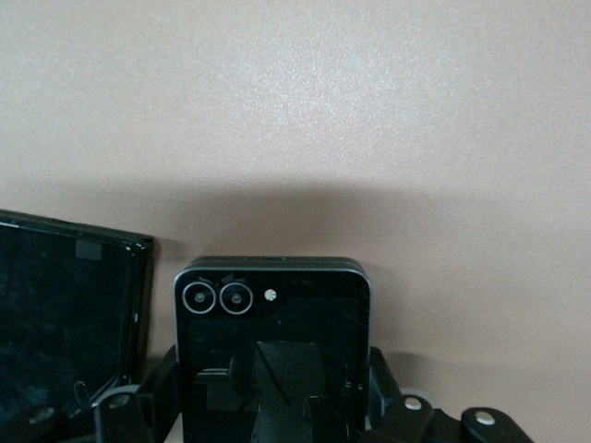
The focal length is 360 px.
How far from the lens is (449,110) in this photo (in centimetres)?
12.8

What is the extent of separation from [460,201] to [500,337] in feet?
0.194

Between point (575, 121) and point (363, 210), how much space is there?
82mm

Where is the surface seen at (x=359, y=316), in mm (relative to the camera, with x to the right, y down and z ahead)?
(22, 33, 128)

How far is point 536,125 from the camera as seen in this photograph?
5.06 inches

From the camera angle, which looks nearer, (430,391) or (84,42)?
(84,42)

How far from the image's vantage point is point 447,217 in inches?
5.33

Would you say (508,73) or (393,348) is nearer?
(508,73)

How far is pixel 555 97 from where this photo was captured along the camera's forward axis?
0.127 meters

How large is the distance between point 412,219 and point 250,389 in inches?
3.47

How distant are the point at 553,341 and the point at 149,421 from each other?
0.511 ft

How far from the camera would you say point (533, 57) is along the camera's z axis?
124 millimetres

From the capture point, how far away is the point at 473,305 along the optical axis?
142 millimetres

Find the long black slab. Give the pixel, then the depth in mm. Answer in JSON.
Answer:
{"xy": [66, 313], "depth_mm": 134}

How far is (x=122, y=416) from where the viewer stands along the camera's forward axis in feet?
0.337

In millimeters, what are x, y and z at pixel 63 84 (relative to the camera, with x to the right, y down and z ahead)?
(-86, -51, 129)

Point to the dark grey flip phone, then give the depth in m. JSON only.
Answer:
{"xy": [273, 336], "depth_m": 0.130}

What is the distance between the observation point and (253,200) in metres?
0.136
